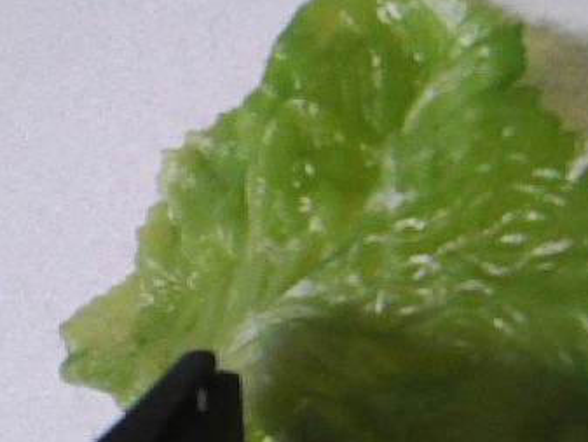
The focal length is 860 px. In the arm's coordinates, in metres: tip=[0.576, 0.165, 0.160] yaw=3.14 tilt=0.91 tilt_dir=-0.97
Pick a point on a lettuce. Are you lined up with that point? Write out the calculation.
Lettuce: pixel (384, 240)
Going straight down, the gripper lands at: (407, 408)
Offset right in the picture ≈ -0.004 m
Offset up in the picture ≈ 0.025 m
Picture right, in the arm's axes = (cos(yaw), sin(yaw)) = (cos(3.14), sin(3.14)) = (-1.000, 0.002)
Picture up, in the arm's axes = (-sin(yaw), cos(yaw)) = (-0.002, -1.000)
Move = offset right * picture right + offset up * picture up = -0.004 * (-1.000, 0.002) + 0.025 * (-0.002, -1.000) = (0.004, -0.025) m
Target = tip + move = (0.576, 0.165) + (0.004, -0.025) = (0.580, 0.140) m
Distance to move = sqrt(0.004^2 + (-0.025)^2) = 0.025 m
Lined up (within 0.02 m)? 0.025 >= 0.02, so no
